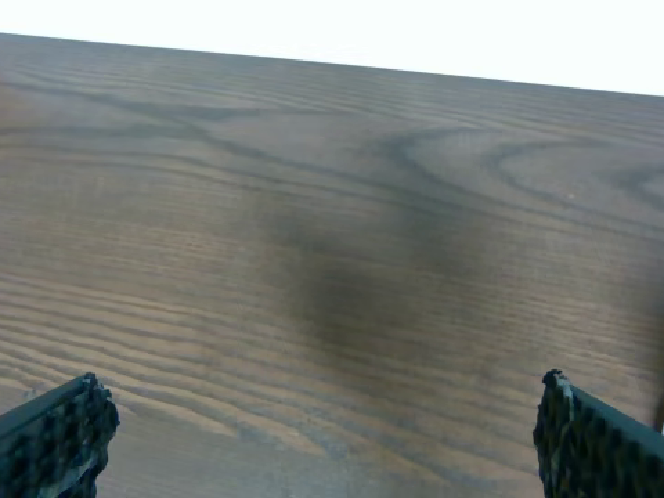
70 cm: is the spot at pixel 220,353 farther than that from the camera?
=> nope
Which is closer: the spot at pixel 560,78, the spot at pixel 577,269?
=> the spot at pixel 577,269
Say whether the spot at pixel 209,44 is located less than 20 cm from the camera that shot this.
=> nope
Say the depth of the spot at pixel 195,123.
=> 42 cm
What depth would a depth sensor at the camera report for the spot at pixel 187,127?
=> 42 cm
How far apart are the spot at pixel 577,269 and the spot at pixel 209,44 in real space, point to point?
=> 40 cm
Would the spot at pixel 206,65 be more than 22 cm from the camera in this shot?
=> yep
